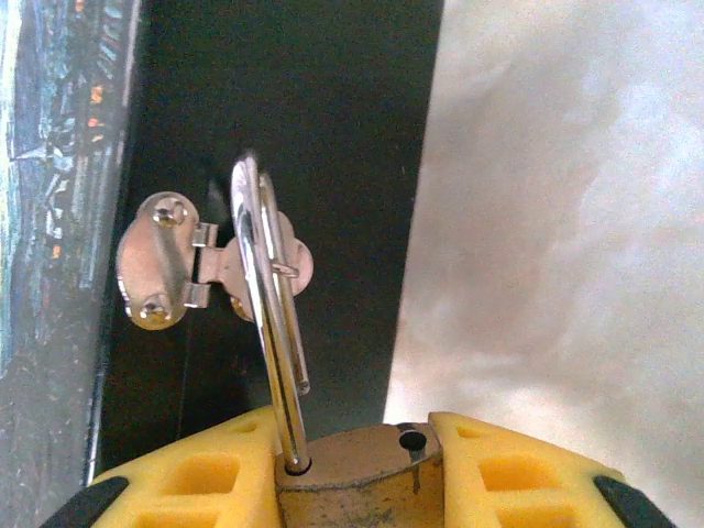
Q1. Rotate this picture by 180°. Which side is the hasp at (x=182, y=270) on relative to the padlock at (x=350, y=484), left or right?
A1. Right

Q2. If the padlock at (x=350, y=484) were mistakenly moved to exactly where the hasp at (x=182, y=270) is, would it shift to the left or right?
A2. Left

